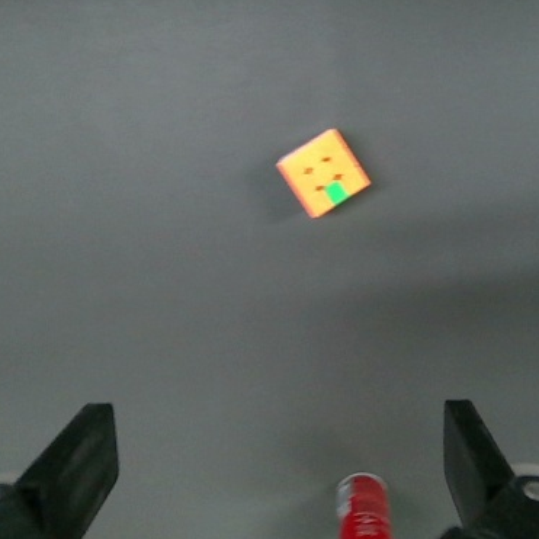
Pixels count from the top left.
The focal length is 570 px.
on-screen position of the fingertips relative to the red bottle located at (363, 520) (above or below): above
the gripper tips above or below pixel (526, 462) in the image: above
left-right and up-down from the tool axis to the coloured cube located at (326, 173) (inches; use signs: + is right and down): 0.9, -1.6
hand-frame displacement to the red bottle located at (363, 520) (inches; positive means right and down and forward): 2.3, 10.9, 12.2
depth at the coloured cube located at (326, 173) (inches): 18.6
